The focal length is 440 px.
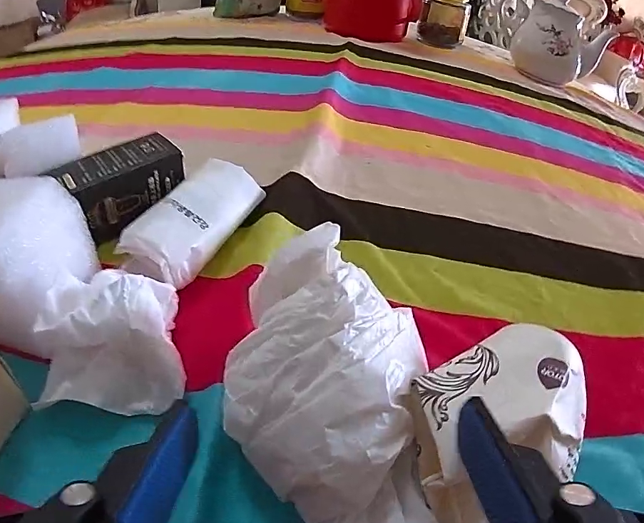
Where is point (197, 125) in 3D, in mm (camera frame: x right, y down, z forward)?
(-104, -114, 345)

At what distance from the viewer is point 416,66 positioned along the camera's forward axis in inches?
21.26

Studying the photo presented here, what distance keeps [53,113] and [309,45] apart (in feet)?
1.159

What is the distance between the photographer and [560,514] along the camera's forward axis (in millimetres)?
62

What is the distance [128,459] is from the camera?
0.082 metres

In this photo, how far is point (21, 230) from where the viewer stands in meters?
0.138

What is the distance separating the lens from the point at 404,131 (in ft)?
1.225

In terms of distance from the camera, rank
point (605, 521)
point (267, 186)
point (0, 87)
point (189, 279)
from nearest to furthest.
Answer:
point (605, 521) < point (189, 279) < point (267, 186) < point (0, 87)

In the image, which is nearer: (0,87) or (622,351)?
(622,351)

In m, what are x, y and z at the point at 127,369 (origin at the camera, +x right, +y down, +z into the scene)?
(-0.072, 0.039, 0.148)

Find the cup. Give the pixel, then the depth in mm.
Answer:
(511, 397), 118 mm

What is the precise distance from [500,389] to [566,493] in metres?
0.056

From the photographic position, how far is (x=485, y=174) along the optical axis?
33.5 cm

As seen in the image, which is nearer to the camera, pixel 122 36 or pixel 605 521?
pixel 605 521

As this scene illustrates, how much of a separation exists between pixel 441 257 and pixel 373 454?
15.6 centimetres

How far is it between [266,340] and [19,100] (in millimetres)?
472

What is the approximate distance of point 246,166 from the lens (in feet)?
0.986

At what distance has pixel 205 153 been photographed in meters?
0.311

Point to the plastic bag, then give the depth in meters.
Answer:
[326, 390], 0.115 meters
